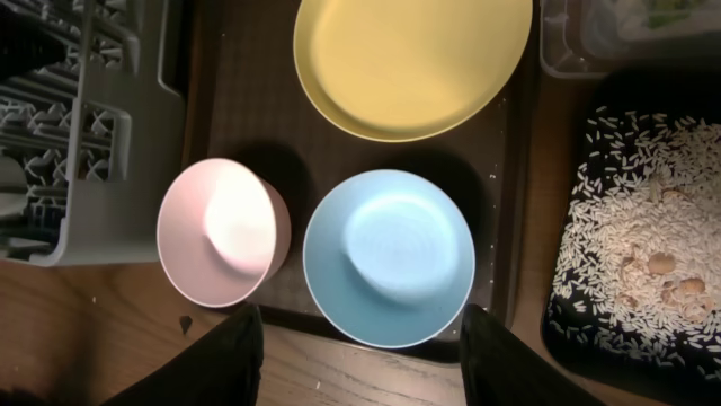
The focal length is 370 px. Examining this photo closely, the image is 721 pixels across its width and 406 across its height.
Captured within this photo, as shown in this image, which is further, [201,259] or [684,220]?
[201,259]

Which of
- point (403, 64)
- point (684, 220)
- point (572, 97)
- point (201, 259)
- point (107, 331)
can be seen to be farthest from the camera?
point (107, 331)

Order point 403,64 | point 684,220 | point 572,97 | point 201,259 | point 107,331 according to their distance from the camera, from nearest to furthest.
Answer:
point 684,220
point 572,97
point 403,64
point 201,259
point 107,331

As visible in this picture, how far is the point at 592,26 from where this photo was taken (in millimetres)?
253

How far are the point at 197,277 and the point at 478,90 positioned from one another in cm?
28.0

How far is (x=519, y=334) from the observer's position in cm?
26.0

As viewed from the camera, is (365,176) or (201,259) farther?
(201,259)

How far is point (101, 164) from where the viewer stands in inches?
11.93

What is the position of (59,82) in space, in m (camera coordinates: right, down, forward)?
(-0.329, -0.131, 0.399)

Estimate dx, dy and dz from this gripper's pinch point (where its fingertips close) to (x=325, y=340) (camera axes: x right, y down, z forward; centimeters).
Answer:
(-2.7, 8.3, 21.5)

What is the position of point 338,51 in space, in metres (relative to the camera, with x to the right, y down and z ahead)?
(-0.016, -0.130, 0.317)

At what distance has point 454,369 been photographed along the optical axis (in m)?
0.275

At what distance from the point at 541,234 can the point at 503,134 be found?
77 mm

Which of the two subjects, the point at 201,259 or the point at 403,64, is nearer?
the point at 403,64

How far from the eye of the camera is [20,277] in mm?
442

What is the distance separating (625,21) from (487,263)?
184 mm

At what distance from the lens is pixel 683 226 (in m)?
0.224

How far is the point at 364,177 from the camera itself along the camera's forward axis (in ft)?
0.888

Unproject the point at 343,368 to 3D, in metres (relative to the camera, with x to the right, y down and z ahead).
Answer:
(-0.012, 0.139, 0.304)

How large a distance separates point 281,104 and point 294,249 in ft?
0.436

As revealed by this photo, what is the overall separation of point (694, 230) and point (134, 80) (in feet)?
1.425

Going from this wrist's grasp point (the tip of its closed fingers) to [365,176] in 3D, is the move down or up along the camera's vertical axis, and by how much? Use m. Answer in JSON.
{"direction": "up", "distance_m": 0.053}

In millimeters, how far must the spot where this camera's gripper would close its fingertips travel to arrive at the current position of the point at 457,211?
160

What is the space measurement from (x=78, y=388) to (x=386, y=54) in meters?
0.480

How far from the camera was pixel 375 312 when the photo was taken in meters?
0.279

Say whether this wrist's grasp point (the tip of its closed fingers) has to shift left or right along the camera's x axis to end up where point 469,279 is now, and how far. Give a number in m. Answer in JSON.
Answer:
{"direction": "right", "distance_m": 0.073}

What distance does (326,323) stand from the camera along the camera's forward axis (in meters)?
0.309
